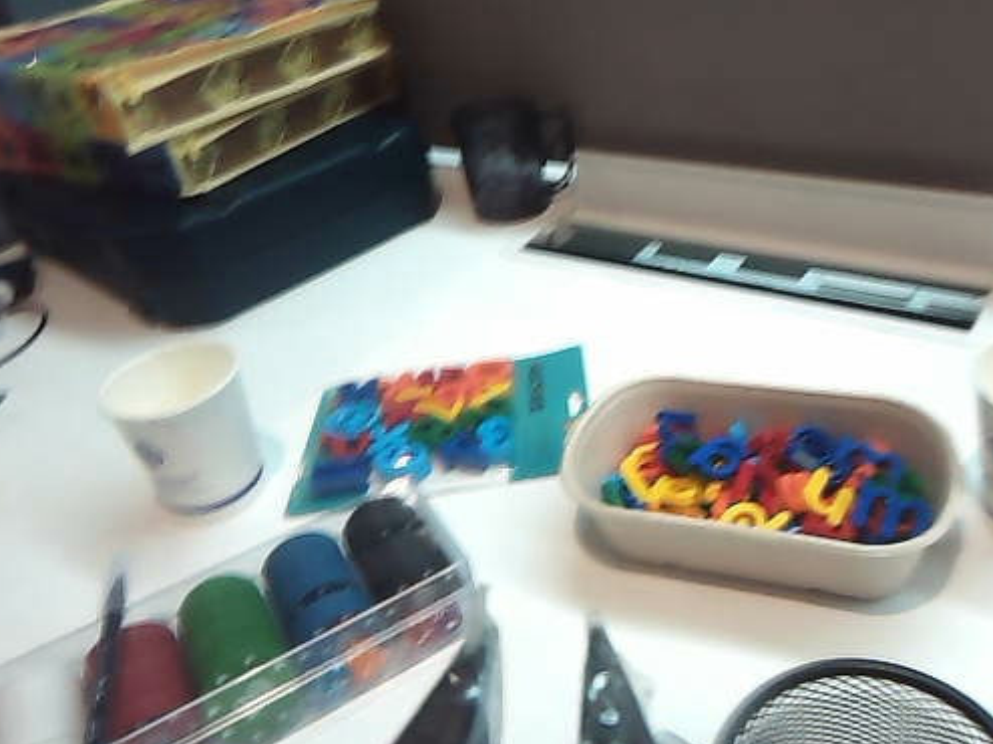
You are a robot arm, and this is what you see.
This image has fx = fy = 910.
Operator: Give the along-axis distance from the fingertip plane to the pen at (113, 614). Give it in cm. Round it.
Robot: 20cm
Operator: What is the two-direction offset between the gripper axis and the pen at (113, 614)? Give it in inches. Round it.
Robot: left: 9in, then down: 10in
